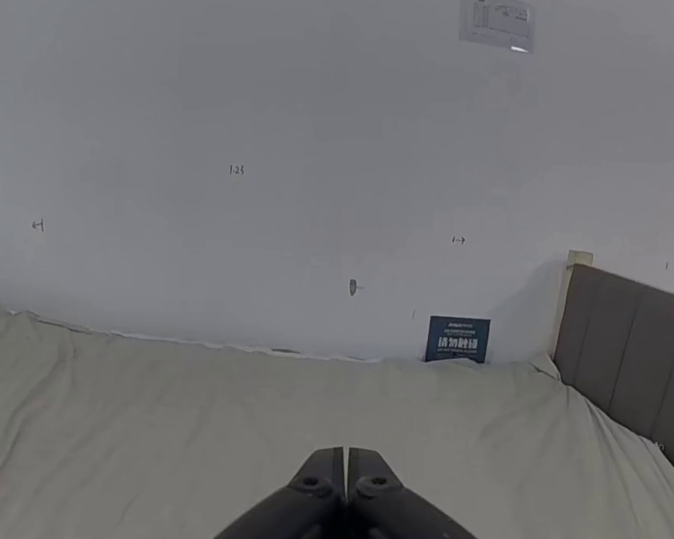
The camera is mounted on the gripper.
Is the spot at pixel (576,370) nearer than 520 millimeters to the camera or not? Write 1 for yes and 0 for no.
0
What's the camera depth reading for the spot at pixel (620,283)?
835 millimeters
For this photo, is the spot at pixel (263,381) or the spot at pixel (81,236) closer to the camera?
the spot at pixel (263,381)
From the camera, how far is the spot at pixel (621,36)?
1044 millimeters
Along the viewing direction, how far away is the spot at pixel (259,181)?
1128 millimeters
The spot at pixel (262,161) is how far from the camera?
1119 millimeters
